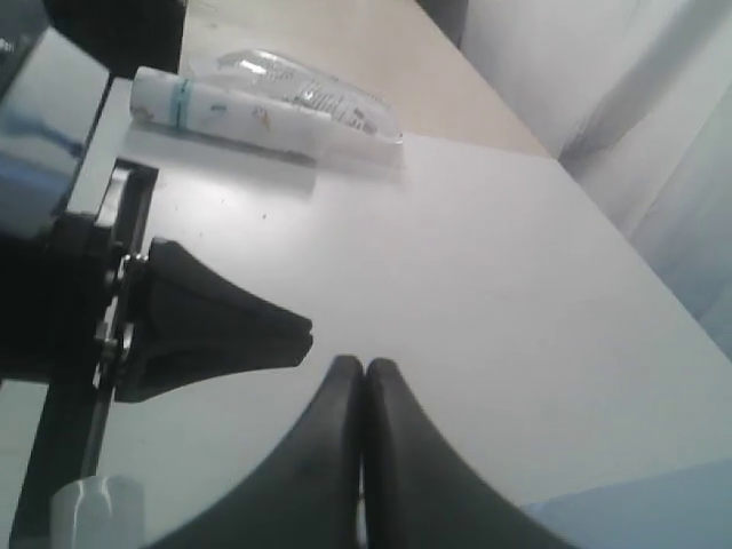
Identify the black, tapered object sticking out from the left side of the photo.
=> It looks like a finger of another robot gripper.
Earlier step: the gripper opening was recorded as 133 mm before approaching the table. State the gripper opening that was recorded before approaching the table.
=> The recorded gripper opening was 133 mm.
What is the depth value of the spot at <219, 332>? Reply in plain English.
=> The camera sees the spot at <219, 332> at a depth of 216 mm.
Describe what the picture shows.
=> A white tabletop is seen past dark gripper fingers, with another black gripper at the left, a white cylindrical item and a clear plastic package toward the back, and pale hanging material on the right.
